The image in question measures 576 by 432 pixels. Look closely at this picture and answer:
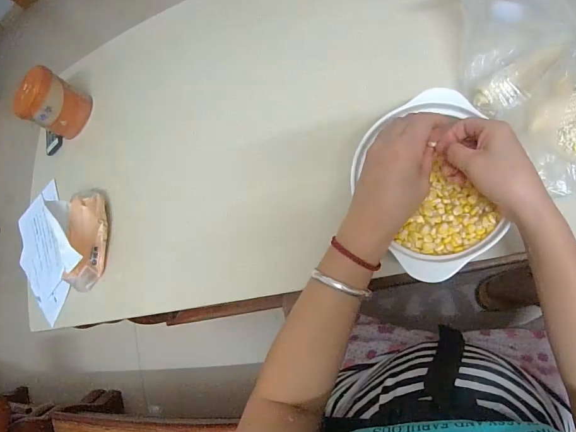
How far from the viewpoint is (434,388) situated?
12.24 inches

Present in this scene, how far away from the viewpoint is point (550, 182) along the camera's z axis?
0.373 meters

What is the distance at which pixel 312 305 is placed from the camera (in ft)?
1.129

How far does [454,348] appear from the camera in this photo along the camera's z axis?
36.6cm

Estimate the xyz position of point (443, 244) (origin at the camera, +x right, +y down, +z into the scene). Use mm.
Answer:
(155, 27, 365)

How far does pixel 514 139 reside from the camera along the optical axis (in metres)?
0.297

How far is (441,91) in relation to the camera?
0.369 m

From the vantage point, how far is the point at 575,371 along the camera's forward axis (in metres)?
0.260

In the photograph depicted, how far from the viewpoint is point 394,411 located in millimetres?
322

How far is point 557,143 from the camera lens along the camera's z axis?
0.395 metres
